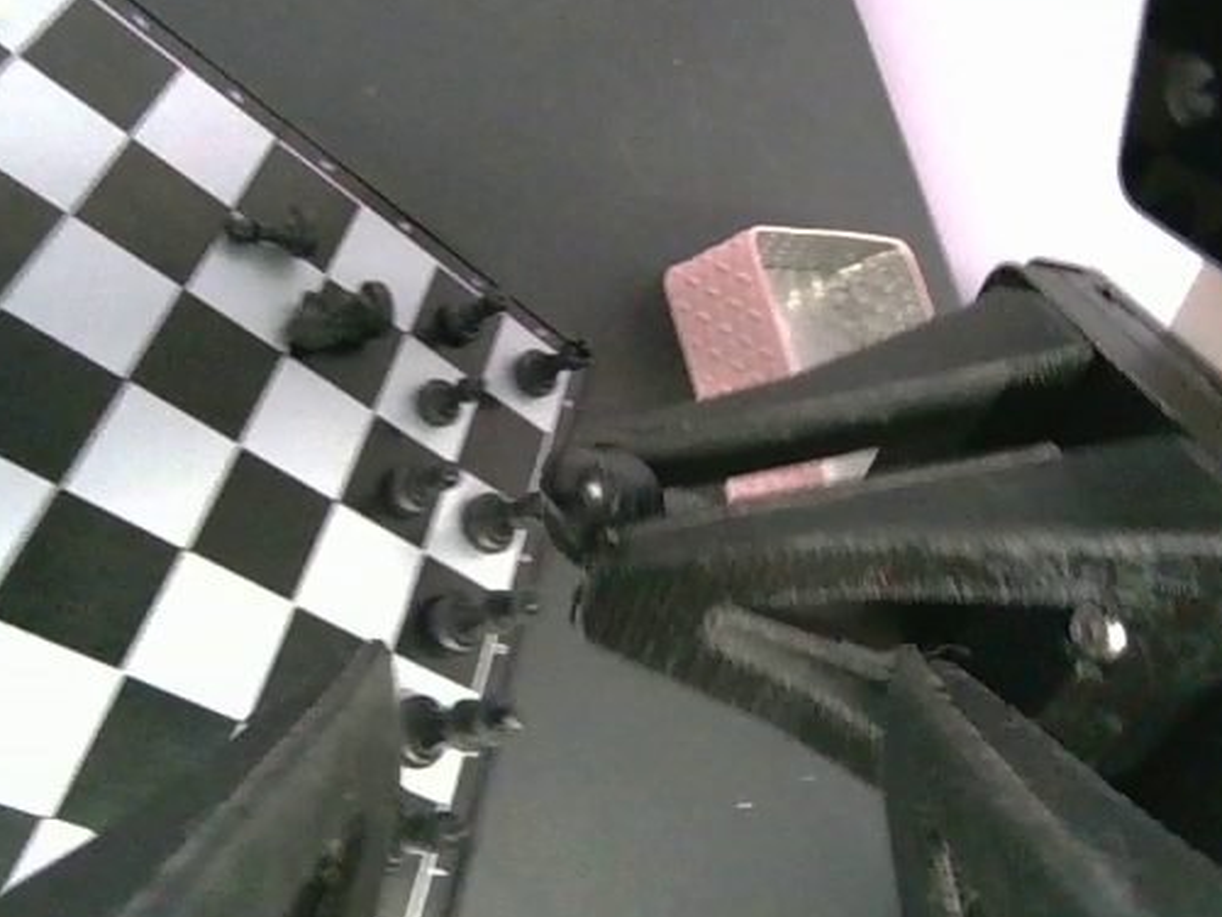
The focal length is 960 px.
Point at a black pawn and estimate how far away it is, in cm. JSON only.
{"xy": [442, 396], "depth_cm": 29.9}
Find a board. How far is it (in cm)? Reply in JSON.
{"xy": [128, 535], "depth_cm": 22.5}
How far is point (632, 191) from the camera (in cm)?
45.3
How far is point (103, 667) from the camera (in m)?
0.213
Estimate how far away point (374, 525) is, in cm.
27.6
